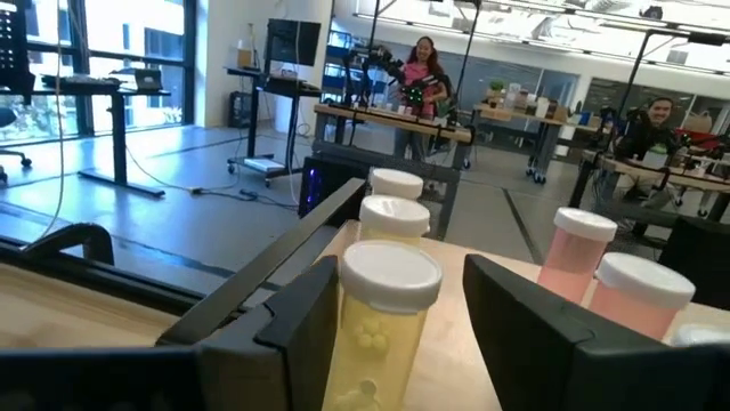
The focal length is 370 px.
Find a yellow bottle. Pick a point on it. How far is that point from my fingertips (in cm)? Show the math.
Where the fingertips would meet: pixel (408, 268), depth: about 10.9 cm
Yellow bottle: pixel (394, 217), depth: about 13.3 cm
Ahead = object depth - fingertip depth = 13.3 - 10.9 = 2.4 cm
Right of the fingertips: about -0.3 cm
Down from the fingertips: about -1.4 cm
Distance = sqrt(ahead^2 + right^2 + down^2) = sqrt(2.4^2 + (-0.3)^2 + (-1.4)^2) = 2.8 cm
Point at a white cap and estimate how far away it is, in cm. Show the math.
Pixel: (389, 273)
Edge pixels: (341, 267), (439, 286)
Size in the image = sqrt((439 - 341)^2 + (286 - 267)^2) = 100 px
Real size: about 2.5 cm
Distance = focal length * real size / size in the image = 370 * 2.5 / 100 = 9.2 cm
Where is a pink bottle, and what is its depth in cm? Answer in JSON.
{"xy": [645, 291], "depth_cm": 11.6}
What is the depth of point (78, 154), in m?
3.096
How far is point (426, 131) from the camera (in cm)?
274.3
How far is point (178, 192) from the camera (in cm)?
285.5
